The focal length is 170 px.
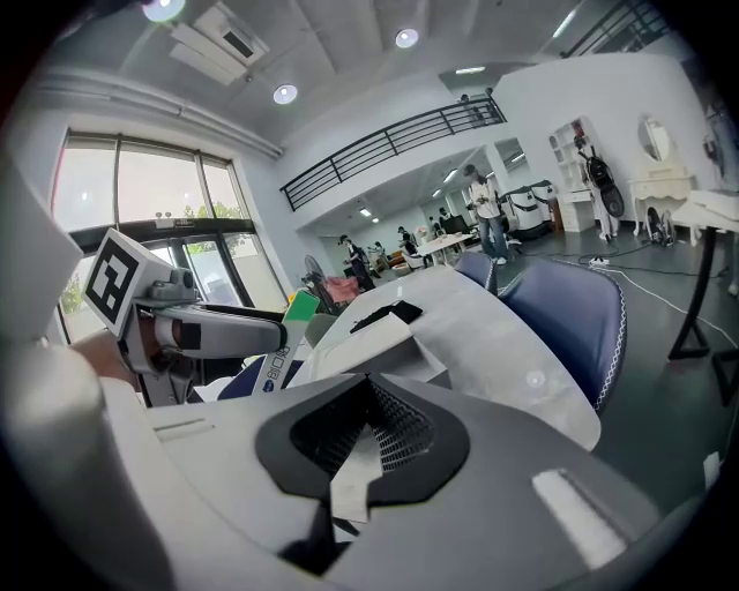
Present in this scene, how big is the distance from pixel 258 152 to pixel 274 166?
0.566 metres

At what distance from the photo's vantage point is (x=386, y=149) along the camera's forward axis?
3.269 meters

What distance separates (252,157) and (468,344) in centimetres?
527.4

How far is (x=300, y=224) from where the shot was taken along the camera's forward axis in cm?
408.0

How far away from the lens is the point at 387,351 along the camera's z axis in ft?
1.152

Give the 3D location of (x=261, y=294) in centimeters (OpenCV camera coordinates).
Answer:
(-206.0, 10.5, 303.9)

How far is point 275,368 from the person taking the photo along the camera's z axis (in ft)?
0.418

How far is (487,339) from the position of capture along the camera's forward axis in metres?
0.318

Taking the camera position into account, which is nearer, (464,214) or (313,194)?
(313,194)

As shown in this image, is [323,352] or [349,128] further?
[349,128]

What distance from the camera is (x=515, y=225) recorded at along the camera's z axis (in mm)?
2694

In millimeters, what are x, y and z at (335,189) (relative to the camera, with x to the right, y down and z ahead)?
(-788, -2312, 3708)

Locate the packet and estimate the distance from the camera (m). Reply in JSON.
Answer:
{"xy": [293, 327], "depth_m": 0.134}

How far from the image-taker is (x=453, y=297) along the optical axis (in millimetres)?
573

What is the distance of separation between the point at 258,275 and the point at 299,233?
1.603m

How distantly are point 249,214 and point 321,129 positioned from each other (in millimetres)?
2646

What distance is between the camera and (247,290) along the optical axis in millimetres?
2804

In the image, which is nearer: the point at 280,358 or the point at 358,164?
the point at 280,358
